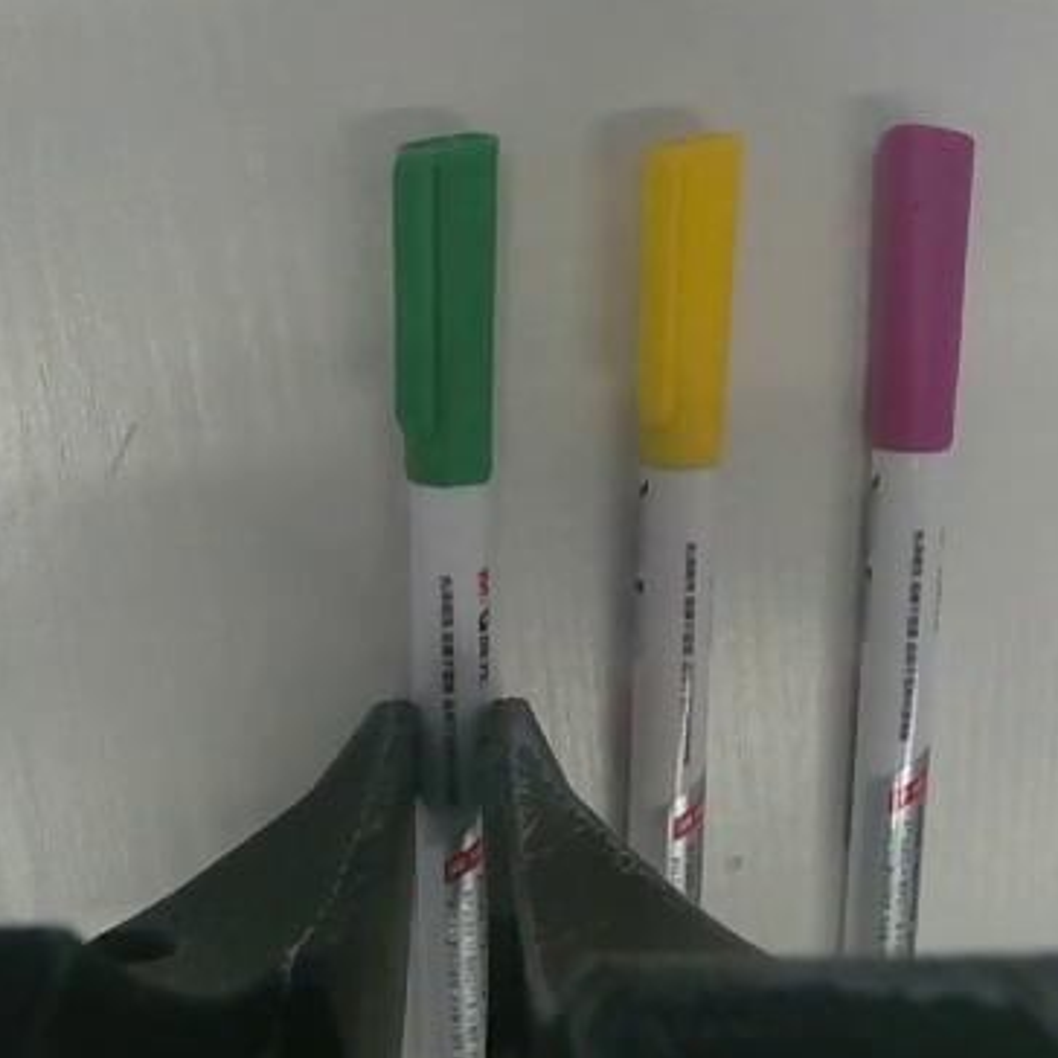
**Question:** Poking the green pen cap @ 446,175 so it drifts toward the yellow cap @ 690,175: right or left side, as the camera sees it?
**Answer:** Left

**Question:** In standard pixel coordinates, does the yellow cap @ 690,175 have a larger x-coordinate than the green pen cap @ 446,175?
**Answer:** Yes

